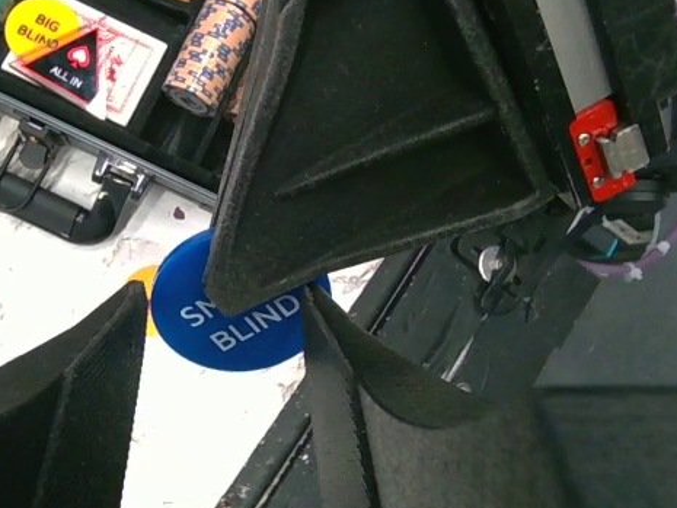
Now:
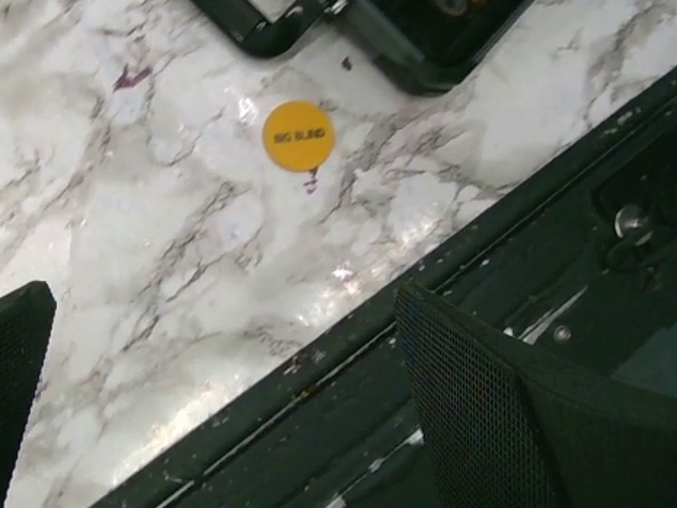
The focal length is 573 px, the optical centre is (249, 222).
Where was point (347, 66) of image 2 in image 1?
[179, 215]
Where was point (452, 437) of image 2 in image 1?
on the gripper
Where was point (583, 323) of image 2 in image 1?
[479, 373]
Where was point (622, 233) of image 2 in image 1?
[488, 277]
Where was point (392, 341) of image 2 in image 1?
[305, 457]
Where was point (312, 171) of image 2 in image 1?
hidden
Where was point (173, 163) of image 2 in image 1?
hidden
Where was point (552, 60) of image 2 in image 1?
hidden
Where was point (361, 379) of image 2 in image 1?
[287, 502]
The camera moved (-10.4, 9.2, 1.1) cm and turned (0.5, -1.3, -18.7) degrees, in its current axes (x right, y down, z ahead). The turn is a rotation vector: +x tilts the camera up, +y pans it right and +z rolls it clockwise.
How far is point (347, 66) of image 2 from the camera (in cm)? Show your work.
Match in image 1: (179, 215)
Lens distortion: small
Corrected for the turn = (179, 215) rotated by (-0.5, 1.3, 18.7) degrees = (197, 200)
Disparity in x = 197 − 347 = -150 px
Pixels from centre = 197 − 249 = -52 px
Depth = (focal length × move right − pixels from centre × move ahead) / disparity = (573 × (-10.4) − (-52) × 1.1) / (-150) = (-5959.2 − (-57.2)) / (-150) = -5902 / (-150) = 39.3 cm
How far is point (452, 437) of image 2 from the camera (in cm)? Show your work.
Match in image 1: it moves with the camera, so can't triangulate
Depth by eye ≈ 11.2 cm
